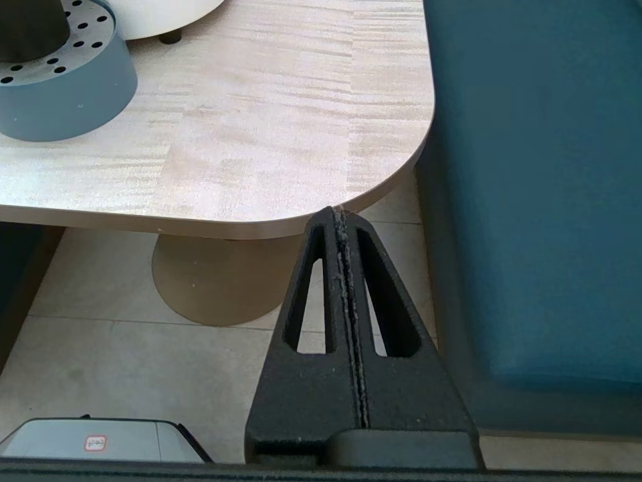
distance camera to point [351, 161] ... 31 cm
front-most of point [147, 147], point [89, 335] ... point [147, 147]
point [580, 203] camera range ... 70 cm
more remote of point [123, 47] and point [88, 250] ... point [88, 250]
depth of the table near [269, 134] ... 32 cm
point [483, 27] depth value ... 94 cm
